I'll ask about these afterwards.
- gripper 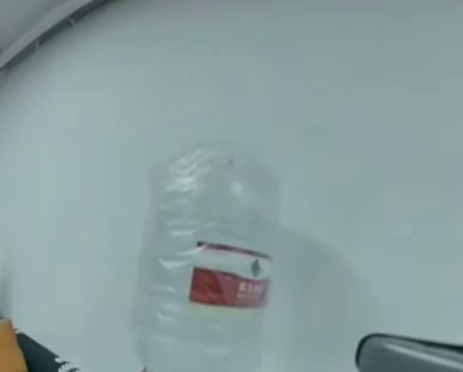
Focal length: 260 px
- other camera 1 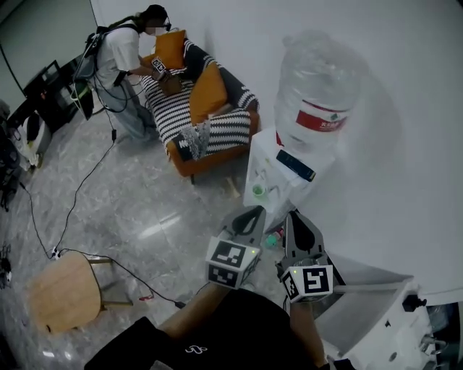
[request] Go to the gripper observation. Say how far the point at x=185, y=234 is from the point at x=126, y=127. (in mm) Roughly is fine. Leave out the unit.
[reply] 800
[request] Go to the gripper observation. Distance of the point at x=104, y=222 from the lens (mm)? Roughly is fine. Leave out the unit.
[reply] 930
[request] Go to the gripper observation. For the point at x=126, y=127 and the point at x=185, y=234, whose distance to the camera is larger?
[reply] point at x=126, y=127
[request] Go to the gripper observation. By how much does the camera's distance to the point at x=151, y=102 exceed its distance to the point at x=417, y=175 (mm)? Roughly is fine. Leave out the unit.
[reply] 474
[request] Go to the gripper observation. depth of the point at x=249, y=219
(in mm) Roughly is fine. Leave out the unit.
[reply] 451
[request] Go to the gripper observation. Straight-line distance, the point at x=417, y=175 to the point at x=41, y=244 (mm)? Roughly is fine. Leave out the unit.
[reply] 1457
